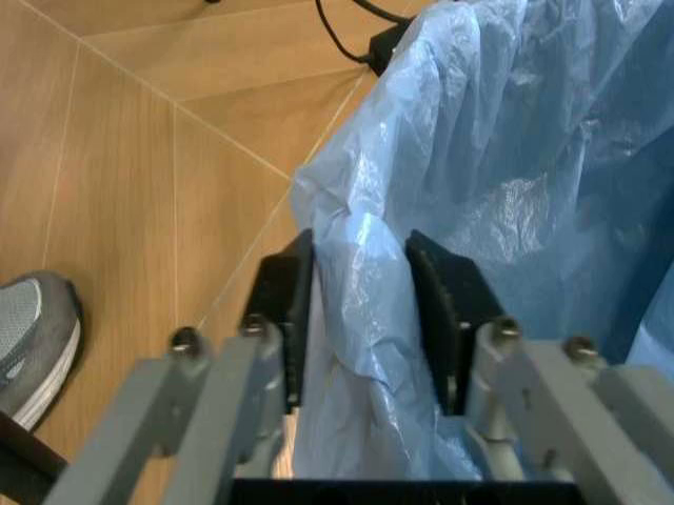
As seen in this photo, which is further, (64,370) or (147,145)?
(147,145)

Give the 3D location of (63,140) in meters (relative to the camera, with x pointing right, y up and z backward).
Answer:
(-0.333, 0.105, -0.415)

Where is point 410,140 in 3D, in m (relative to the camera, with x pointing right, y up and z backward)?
(0.032, 0.036, -0.144)

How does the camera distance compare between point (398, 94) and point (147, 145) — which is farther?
point (147, 145)

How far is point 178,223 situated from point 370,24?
1.195ft

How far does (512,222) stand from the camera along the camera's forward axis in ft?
0.647

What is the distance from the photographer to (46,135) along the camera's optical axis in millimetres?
418

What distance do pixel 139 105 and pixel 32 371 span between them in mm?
272

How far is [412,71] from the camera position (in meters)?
0.145

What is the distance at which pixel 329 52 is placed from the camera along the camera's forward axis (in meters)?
0.496

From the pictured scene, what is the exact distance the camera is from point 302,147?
422mm

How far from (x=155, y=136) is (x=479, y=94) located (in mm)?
395

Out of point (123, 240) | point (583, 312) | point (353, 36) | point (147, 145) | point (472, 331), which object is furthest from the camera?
point (353, 36)

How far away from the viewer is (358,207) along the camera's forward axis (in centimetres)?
12.0

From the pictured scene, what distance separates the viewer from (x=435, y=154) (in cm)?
16.5

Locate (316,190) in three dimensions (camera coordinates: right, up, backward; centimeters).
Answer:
(-0.8, 2.0, -14.3)

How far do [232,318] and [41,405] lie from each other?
16.2 cm

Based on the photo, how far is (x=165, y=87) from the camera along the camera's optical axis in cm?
45.7

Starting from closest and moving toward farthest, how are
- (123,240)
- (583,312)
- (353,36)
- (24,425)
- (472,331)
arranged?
1. (472,331)
2. (583,312)
3. (24,425)
4. (123,240)
5. (353,36)

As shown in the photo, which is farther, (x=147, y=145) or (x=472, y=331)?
(x=147, y=145)

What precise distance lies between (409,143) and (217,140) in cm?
33.7

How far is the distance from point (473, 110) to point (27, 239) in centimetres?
44.3

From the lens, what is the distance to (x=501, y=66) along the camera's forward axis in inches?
6.29
